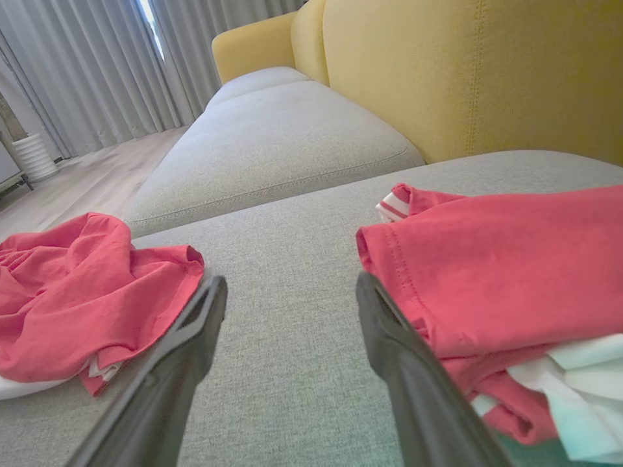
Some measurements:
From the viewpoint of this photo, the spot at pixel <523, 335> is 5.0 in away.
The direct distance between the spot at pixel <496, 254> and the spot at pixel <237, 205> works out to 16.3 in.
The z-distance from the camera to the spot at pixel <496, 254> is 7.2 in.
